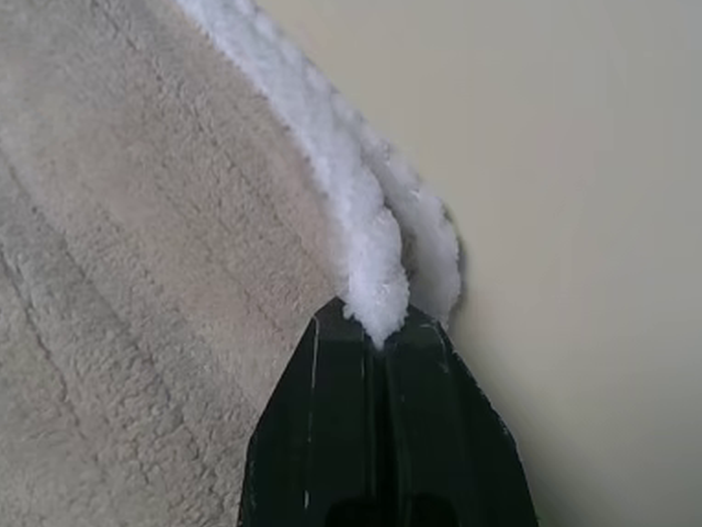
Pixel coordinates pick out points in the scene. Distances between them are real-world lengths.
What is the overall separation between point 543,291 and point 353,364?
60 mm

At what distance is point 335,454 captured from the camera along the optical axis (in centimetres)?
8.7

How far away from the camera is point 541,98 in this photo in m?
0.166

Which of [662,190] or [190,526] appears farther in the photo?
[662,190]

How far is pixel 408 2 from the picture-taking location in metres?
0.175

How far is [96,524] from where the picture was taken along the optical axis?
11.4 centimetres

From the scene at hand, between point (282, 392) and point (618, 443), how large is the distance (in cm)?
7.1

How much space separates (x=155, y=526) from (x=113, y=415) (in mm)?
20

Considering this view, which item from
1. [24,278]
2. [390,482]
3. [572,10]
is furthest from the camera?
[572,10]

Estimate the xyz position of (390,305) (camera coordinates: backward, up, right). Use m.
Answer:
(-0.117, -0.007, 0.006)

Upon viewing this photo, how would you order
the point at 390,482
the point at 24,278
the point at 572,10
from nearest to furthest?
the point at 390,482 < the point at 24,278 < the point at 572,10

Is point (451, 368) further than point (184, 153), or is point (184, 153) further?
point (184, 153)

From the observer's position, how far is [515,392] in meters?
0.140

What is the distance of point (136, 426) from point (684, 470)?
0.322 ft

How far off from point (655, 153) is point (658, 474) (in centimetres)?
6.8

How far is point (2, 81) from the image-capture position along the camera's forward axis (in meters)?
0.146

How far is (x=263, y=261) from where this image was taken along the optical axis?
0.436 feet

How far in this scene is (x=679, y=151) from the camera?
0.161 metres

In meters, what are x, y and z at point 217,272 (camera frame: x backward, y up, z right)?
(-0.132, -0.002, -0.025)

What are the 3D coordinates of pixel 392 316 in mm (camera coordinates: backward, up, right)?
(-116, -9, 6)

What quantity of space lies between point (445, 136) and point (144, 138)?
2.55 inches

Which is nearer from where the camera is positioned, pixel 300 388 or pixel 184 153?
pixel 300 388

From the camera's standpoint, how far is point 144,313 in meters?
0.128
